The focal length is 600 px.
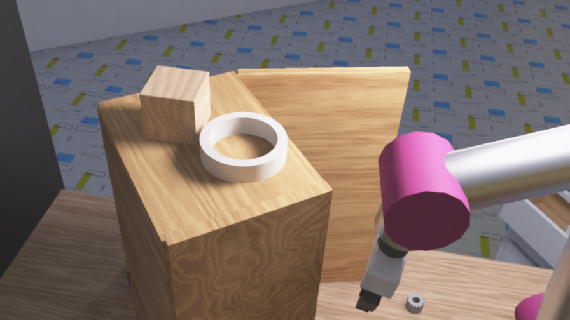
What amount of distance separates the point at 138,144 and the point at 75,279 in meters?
0.53

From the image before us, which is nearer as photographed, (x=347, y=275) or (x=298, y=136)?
(x=298, y=136)

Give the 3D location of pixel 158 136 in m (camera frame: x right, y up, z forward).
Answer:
(-0.145, 0.027, 0.681)

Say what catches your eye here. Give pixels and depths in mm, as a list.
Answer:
- cube (175,105): 647 mm
- gear (415,303): 1065 mm

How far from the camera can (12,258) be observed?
44.12 inches

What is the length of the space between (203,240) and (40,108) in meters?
0.70

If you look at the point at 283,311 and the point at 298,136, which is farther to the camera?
the point at 298,136

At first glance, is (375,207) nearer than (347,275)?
Yes

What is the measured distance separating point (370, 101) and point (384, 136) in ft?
0.24

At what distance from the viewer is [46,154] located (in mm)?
1187

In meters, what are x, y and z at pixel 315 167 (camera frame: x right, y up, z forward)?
(0.047, -0.012, 0.925)

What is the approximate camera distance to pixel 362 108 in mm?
860

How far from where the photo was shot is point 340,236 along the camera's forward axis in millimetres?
1036

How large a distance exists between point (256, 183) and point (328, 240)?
0.43 m

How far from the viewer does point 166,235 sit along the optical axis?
1.883 feet

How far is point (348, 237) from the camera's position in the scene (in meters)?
1.04

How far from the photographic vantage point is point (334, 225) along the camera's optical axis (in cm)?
101.6

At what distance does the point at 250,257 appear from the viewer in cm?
63.7
